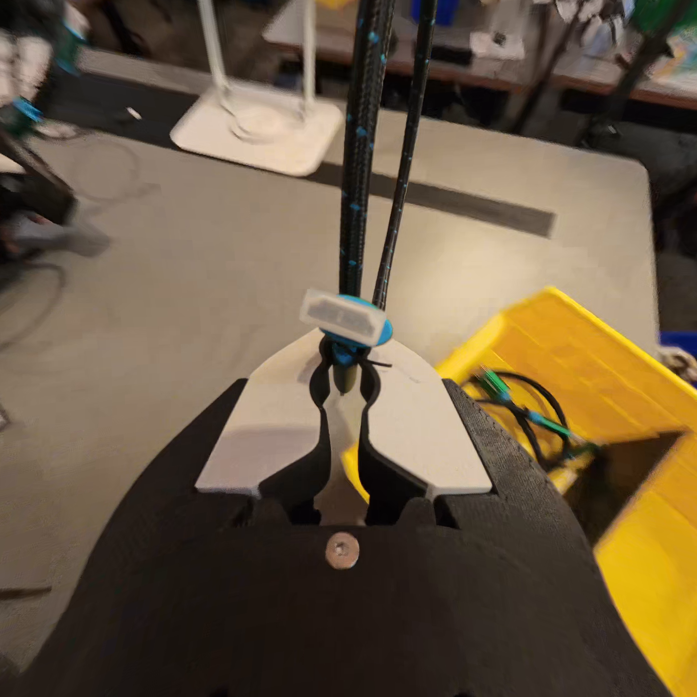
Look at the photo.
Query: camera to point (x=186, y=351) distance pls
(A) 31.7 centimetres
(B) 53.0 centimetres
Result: A
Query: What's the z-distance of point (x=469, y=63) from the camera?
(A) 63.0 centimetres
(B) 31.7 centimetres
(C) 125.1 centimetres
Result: C
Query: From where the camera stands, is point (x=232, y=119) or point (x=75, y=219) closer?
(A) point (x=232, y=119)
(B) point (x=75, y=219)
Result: B
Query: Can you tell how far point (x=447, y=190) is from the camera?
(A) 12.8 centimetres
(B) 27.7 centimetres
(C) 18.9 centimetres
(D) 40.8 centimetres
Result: D
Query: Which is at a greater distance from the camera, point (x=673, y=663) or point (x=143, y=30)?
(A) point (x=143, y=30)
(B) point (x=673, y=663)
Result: A
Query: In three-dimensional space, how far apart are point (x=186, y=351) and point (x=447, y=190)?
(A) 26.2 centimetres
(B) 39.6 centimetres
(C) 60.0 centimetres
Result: B
